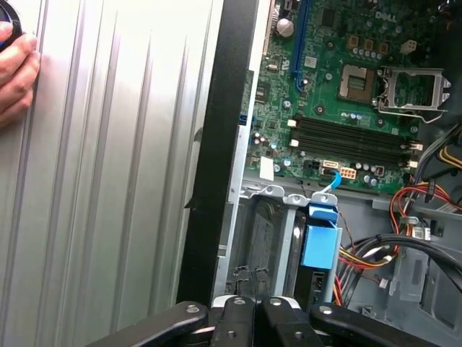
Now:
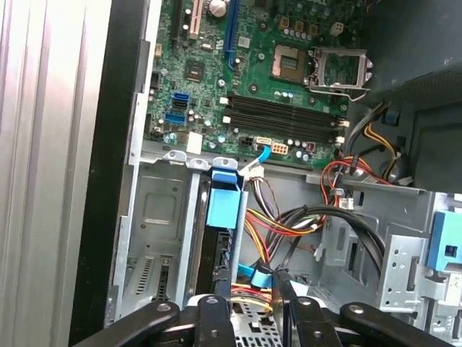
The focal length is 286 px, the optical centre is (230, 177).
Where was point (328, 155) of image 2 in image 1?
[396, 179]
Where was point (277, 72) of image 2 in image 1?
[344, 93]
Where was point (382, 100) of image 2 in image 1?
[458, 121]
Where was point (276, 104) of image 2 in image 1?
[343, 126]
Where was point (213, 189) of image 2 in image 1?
[310, 227]
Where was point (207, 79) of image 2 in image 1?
[272, 100]
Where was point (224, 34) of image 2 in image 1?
[291, 54]
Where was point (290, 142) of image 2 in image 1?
[358, 166]
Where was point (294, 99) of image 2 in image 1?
[361, 120]
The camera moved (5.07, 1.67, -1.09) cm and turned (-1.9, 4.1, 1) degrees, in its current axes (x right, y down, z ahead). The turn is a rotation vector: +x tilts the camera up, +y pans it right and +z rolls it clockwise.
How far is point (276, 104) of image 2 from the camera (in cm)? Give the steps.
Same point in image 1: (343, 126)
Lens distortion: small
Corrected for the turn = (343, 126) rotated by (1.9, -4.1, -1) degrees = (320, 116)
Shift in x = 320 - 276 = 44 px
Pixels from centre = 320 - 230 = 90 px
Depth = (focal length · move right - pixels from centre · move ahead) / shift = (286 · 5.07 - 90 · (-1.09)) / 44 = (1450.02 - (-98.1)) / 44 = 1548.12 / 44 = 35.2 cm
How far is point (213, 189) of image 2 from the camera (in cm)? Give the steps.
Same point in image 1: (310, 227)
Lens distortion: small
Corrected for the turn = (310, 227) rotated by (1.9, -4.1, -1) degrees = (289, 215)
Shift in x = 289 - 213 = 76 px
Pixels from centre = 289 - 230 = 59 px
Depth = (focal length · move right - pixels from centre · move ahead) / shift = (286 · 5.07 - 59 · (-1.09)) / 76 = (1450.02 - (-64.31)) / 76 = 1514.33 / 76 = 19.9 cm
